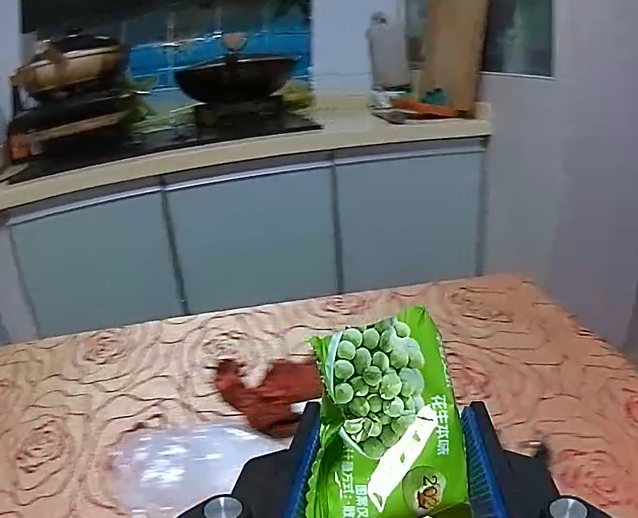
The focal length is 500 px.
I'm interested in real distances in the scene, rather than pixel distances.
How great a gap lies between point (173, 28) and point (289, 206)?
0.756 metres

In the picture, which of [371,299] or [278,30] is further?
[278,30]

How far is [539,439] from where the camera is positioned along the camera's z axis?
1.012ft

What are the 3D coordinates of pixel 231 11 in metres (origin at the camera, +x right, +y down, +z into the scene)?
(-0.287, -0.751, 1.364)

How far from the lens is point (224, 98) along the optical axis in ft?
3.778

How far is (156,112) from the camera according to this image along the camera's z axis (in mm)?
1422

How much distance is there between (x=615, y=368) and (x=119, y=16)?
150.0 cm

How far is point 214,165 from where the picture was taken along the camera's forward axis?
99.0cm

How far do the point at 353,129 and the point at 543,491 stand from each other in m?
1.036

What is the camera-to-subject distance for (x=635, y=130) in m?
0.890

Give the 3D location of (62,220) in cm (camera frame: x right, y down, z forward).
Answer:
(-53.8, -8.8, 93.5)

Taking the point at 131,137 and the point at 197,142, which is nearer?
the point at 197,142

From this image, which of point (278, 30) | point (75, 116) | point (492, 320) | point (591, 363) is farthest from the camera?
point (278, 30)

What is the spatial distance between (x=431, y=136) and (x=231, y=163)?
447 millimetres

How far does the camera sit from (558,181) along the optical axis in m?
0.901

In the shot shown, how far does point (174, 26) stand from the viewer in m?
1.339

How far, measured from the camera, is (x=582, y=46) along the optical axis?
79.4cm

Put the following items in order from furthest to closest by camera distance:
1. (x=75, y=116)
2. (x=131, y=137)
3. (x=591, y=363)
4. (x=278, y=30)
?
(x=278, y=30) → (x=131, y=137) → (x=75, y=116) → (x=591, y=363)

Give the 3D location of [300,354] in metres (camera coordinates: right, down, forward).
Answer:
(-0.018, 0.084, 0.436)

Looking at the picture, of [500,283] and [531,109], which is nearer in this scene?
[500,283]

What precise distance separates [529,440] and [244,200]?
81.7 cm

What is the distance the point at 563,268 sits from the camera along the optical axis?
3.197ft

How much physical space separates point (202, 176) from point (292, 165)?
187 millimetres
